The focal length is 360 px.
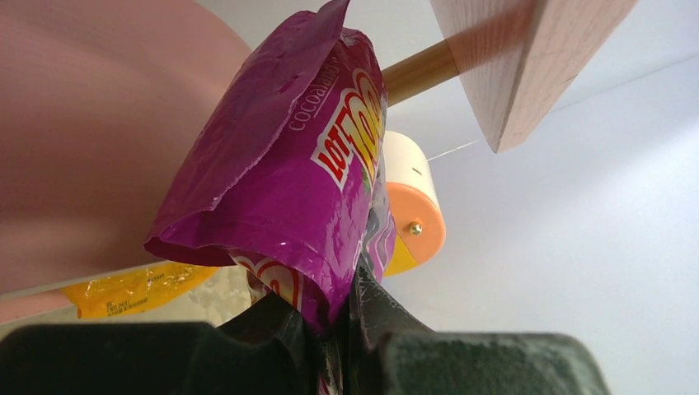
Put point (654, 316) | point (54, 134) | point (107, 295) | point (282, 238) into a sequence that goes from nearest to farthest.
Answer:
point (282, 238) < point (54, 134) < point (107, 295) < point (654, 316)

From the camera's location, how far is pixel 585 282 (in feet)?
2.62

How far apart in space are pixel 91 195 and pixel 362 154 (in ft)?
0.36

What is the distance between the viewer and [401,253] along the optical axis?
0.65m

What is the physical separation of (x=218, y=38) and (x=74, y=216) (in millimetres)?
185

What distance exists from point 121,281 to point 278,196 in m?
0.21

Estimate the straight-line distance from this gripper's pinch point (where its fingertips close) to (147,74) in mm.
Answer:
145

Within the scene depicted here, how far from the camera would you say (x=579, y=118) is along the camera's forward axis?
846 mm

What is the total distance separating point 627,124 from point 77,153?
1006 millimetres

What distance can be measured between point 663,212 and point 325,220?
94.6 centimetres

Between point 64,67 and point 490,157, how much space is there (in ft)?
2.96

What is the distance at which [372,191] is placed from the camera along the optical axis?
12.5 centimetres

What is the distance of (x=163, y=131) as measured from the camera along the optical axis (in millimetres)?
186

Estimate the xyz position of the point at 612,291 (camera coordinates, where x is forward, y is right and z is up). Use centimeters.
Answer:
(77.6, 57.2, -20.1)

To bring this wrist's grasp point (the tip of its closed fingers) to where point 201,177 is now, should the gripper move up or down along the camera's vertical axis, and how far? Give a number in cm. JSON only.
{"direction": "up", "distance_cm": 3.1}

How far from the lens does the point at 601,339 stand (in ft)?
2.54

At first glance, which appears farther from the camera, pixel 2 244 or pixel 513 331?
pixel 513 331

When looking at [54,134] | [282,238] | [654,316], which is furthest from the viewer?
[654,316]

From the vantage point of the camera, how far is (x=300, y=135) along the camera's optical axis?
0.10m

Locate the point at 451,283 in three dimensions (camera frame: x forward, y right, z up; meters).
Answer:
(0.914, 0.249, -0.213)

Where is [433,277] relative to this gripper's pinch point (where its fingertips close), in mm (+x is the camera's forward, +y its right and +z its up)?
(784, 216, -177)

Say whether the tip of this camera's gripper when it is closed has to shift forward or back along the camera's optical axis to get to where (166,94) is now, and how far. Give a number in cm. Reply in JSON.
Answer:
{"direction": "forward", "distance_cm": 4.8}

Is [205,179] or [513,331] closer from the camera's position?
[205,179]

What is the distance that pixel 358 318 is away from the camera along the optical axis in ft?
0.26

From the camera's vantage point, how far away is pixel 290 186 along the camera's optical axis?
3.79 inches

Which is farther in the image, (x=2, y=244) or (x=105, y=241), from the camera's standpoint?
(x=105, y=241)

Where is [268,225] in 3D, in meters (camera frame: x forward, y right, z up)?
(0.089, -0.022, -0.006)
